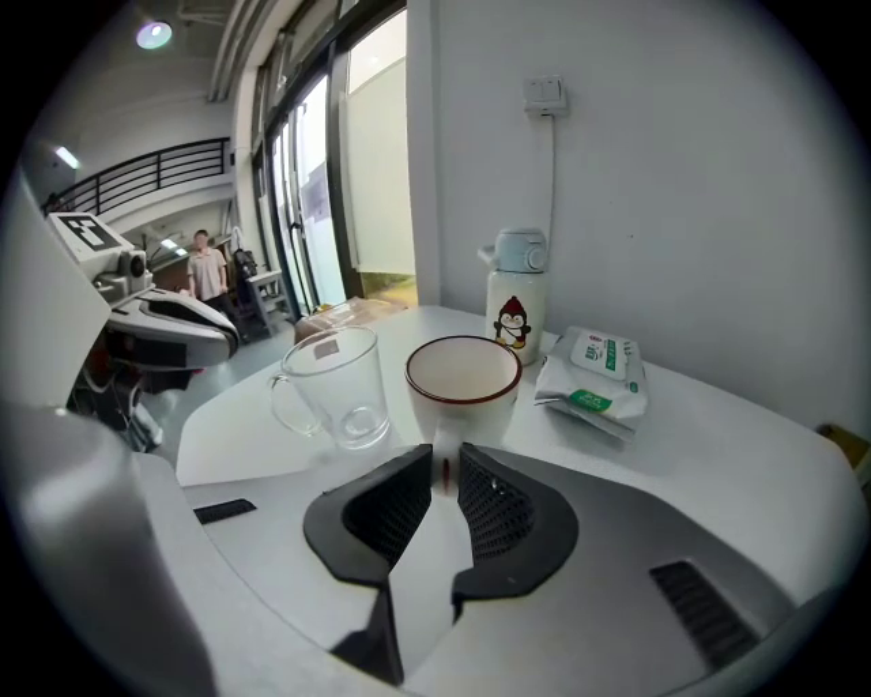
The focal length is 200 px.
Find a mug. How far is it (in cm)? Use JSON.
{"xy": [464, 381], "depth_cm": 14.8}
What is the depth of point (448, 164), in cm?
41.2
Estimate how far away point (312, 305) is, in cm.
193.0
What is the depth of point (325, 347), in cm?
18.4
